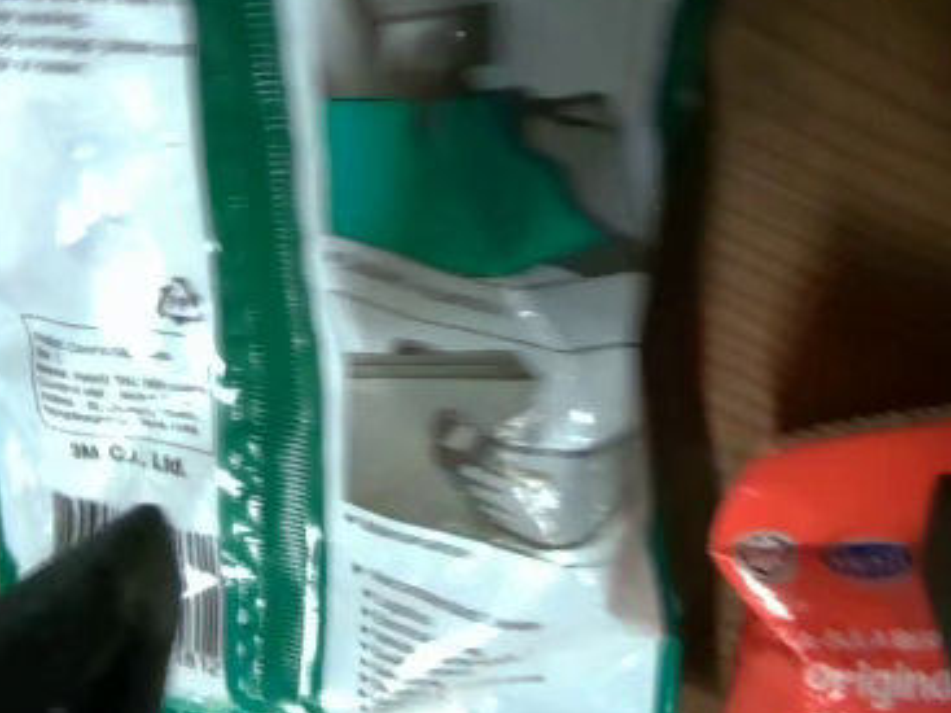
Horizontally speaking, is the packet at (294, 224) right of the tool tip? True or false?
False
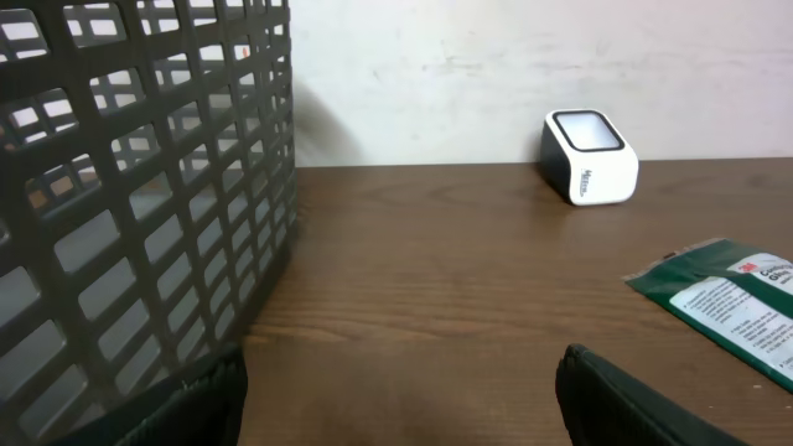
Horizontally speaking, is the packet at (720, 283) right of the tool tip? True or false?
True
